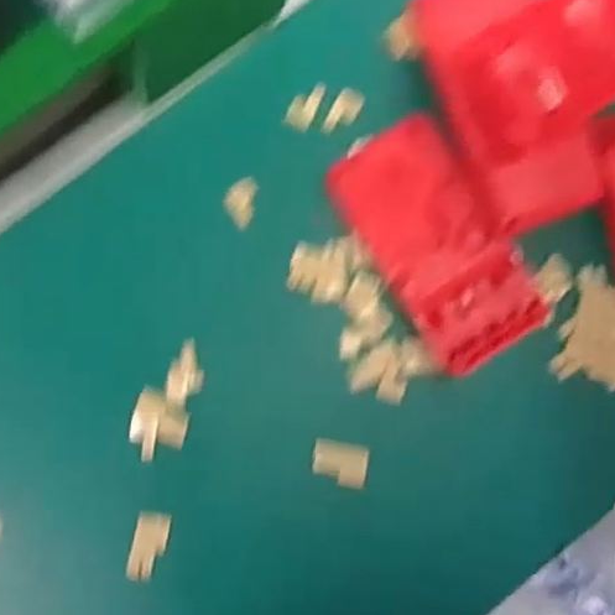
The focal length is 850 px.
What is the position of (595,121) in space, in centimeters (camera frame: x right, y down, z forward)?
(14.2, -9.1, 45.3)

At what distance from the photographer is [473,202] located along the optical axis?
44.3cm

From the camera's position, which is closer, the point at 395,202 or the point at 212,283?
the point at 395,202

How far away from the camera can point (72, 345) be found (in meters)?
0.489

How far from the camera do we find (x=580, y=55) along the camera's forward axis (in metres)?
0.442

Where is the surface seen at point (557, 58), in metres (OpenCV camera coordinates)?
(0.118, -0.118, 0.436)

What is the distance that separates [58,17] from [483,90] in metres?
0.209

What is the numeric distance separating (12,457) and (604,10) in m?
0.397

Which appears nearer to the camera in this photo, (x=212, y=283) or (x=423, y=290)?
(x=423, y=290)

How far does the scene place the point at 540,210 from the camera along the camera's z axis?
1.453 feet

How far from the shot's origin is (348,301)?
436mm

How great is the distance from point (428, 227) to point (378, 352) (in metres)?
0.068

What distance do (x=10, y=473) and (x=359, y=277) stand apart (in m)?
0.235

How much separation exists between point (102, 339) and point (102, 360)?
0.013 metres

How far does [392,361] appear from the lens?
43.6 cm

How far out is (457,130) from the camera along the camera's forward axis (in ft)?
1.448

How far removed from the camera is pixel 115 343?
1.628 ft

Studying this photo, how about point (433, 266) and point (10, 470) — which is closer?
point (433, 266)

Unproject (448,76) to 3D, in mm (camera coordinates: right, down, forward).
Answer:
(68, -113, 440)

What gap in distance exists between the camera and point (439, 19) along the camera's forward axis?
1.453ft

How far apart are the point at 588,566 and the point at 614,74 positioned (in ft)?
1.072
